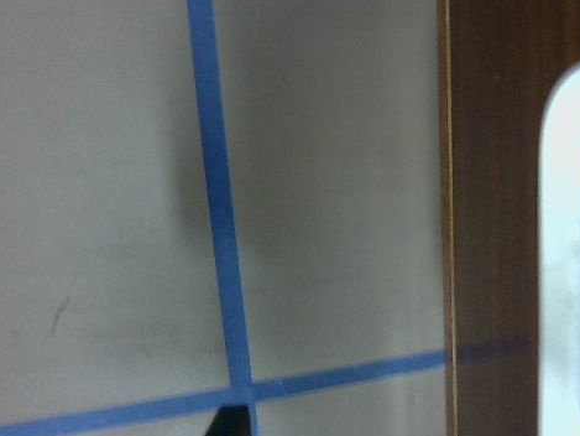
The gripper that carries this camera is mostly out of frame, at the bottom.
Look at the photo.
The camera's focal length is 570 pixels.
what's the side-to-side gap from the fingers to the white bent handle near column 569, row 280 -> Just about 2.9 centimeters right.
